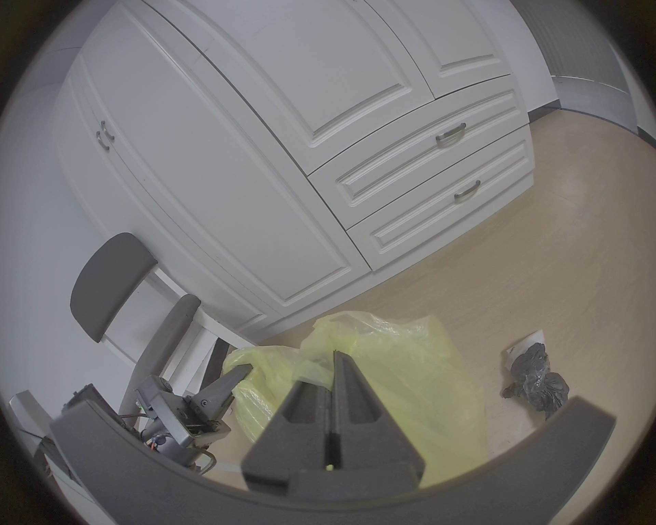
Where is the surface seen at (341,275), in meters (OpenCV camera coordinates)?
(0.047, 0.043, 0.596)

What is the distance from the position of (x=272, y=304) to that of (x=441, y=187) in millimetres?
697

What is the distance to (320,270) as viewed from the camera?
580 millimetres

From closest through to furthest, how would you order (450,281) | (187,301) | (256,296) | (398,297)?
(187,301)
(450,281)
(398,297)
(256,296)

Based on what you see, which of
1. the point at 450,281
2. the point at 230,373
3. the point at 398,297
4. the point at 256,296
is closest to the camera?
the point at 230,373

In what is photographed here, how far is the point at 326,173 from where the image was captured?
41.0 centimetres

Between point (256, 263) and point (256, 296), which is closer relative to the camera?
point (256, 263)

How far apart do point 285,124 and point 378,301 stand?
0.585 metres

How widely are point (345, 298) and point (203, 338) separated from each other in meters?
0.493

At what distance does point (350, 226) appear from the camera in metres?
0.496

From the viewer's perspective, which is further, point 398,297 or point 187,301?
point 398,297

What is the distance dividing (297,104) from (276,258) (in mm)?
420

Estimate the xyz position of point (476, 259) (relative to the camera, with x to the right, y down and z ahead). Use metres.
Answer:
(0.462, -0.010, 0.454)

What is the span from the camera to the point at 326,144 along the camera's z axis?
37.2cm

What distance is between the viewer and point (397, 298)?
555 mm

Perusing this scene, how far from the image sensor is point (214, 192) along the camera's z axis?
1.343 feet

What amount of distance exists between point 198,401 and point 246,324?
669mm

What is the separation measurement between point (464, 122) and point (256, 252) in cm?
71.3

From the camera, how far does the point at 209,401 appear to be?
121 millimetres

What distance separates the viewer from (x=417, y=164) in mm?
402

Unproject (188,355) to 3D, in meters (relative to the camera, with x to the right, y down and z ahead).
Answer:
(-0.276, 0.182, 0.268)

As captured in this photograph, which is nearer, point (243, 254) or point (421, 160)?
point (421, 160)

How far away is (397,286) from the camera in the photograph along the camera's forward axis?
588 millimetres
